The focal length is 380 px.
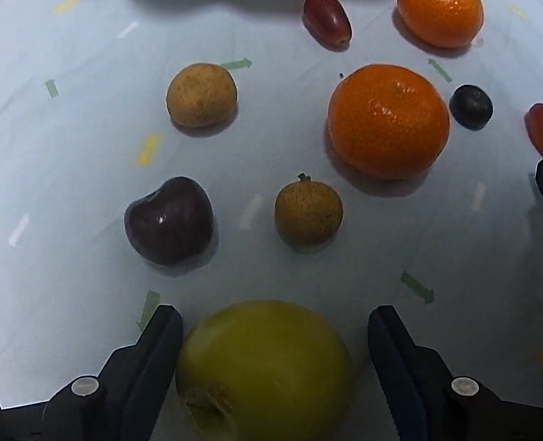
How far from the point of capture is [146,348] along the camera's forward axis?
85 mm

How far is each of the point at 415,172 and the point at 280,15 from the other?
0.109m

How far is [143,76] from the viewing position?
0.157 meters

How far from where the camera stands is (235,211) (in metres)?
0.138

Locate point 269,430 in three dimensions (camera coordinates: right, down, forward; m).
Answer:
(0.000, 0.047, 0.076)

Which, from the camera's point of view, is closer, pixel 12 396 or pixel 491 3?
pixel 12 396

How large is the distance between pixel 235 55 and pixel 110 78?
0.059 metres

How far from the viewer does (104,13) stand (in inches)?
6.70

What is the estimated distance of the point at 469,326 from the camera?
0.418 ft

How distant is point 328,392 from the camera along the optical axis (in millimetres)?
82

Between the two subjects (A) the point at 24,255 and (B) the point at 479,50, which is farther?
(B) the point at 479,50

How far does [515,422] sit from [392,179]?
0.094m

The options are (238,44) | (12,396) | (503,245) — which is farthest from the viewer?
(238,44)

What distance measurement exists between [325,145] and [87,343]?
0.117 metres

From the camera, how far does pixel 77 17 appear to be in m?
0.169

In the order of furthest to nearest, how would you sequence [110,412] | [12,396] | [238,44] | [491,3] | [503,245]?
[491,3] > [238,44] > [503,245] > [12,396] > [110,412]

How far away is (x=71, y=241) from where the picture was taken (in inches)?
5.11

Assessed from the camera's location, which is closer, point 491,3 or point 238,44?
point 238,44

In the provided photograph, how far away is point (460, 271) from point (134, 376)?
12.0 centimetres

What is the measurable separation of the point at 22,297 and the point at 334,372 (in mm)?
115

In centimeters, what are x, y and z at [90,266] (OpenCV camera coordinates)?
(-6.6, 1.7, 12.7)

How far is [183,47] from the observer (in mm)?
164

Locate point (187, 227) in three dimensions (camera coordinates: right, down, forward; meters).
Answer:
(-0.026, 0.002, 0.117)
